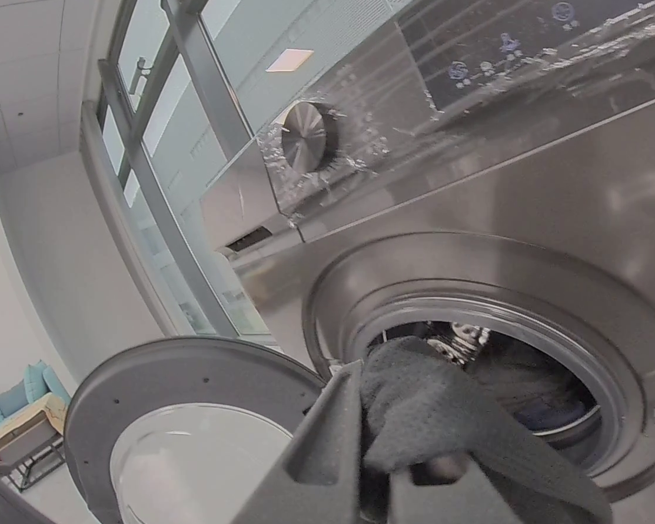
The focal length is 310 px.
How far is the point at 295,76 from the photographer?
111.5 cm

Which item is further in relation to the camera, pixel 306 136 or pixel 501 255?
pixel 306 136

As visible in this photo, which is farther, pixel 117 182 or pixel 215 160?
pixel 117 182

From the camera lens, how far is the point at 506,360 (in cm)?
47.4

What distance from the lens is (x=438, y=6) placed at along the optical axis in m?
0.137

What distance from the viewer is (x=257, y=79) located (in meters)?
1.261

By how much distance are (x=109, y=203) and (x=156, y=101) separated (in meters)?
1.543

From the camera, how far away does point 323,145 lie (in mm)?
227

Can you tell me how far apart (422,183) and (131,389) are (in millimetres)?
422

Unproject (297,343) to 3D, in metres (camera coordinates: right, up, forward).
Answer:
(-0.045, -0.121, 0.459)

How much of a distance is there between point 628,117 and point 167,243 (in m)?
2.880

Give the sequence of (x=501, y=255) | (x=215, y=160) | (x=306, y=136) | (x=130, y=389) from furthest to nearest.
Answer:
1. (x=215, y=160)
2. (x=130, y=389)
3. (x=306, y=136)
4. (x=501, y=255)

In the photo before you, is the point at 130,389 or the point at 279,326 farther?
the point at 279,326

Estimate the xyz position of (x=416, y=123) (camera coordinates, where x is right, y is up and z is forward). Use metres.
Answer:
(0.056, 0.088, 0.177)

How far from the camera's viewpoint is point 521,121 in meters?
0.141

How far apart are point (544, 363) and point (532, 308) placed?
11.65 inches

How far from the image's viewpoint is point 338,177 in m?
0.241

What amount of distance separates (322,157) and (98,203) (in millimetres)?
4137

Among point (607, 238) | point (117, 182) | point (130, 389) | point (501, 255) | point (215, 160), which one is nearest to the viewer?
point (607, 238)

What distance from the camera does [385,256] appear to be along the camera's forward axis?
272mm

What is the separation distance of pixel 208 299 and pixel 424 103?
109.94 inches

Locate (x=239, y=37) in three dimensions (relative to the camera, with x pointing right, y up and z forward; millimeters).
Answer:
(-460, 1054, 1210)

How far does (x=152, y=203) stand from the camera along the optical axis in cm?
247.5
